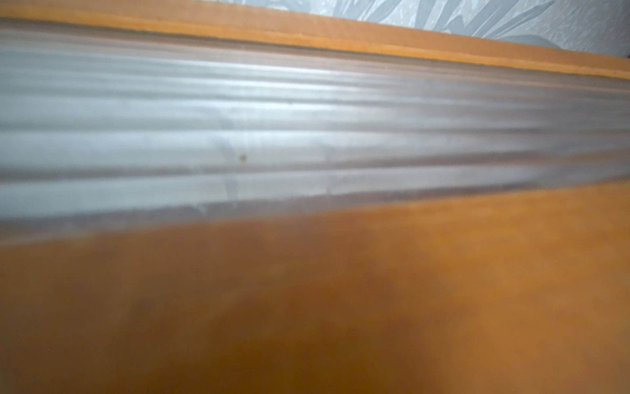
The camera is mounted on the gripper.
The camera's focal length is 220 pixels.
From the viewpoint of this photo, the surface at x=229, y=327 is 3.5 centimeters away.
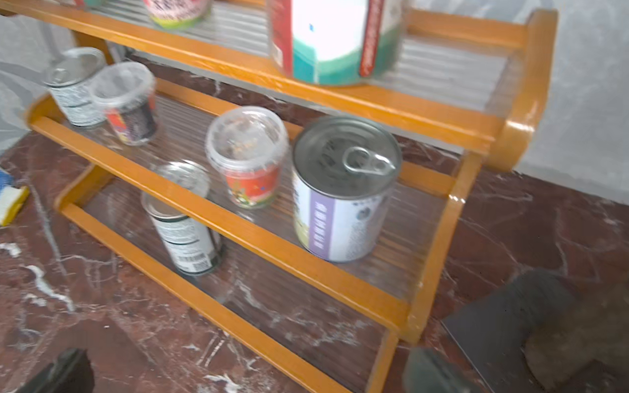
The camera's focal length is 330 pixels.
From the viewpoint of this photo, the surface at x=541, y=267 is 46.8 centimeters away.
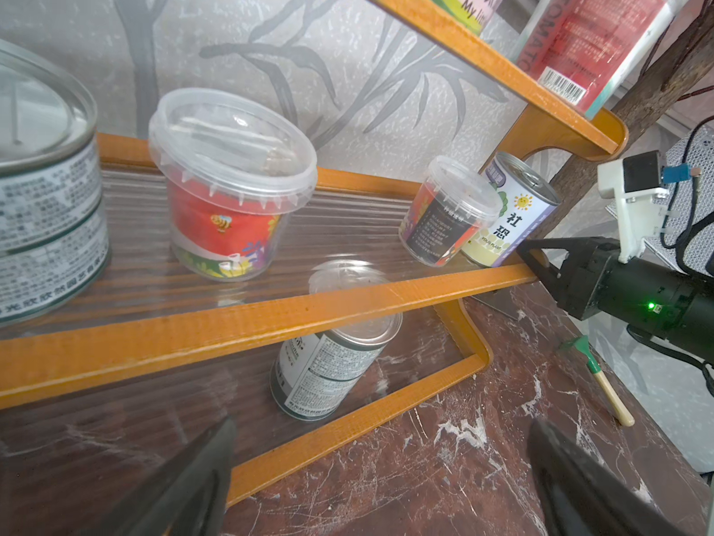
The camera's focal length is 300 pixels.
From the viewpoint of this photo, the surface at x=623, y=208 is 26.1 centimeters away.
